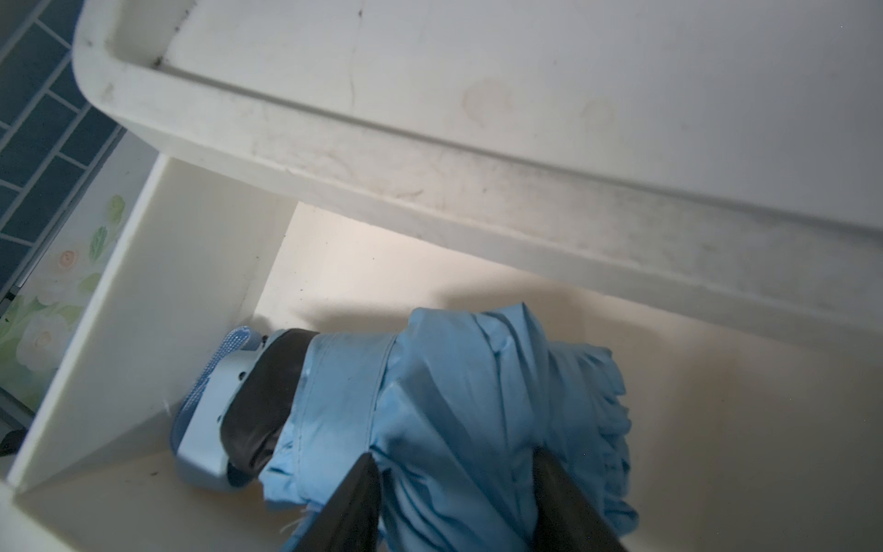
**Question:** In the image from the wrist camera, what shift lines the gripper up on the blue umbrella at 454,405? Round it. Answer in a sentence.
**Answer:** Adjust 0 cm right and 2 cm up.

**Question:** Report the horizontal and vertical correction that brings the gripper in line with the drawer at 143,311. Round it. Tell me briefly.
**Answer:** About 12 cm left and 3 cm up.

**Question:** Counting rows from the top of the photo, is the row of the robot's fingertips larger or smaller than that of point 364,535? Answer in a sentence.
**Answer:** The row number is smaller for the robot's fingertips.

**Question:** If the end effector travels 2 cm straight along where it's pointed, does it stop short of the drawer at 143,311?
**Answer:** Yes.

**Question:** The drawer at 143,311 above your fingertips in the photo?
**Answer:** Yes.

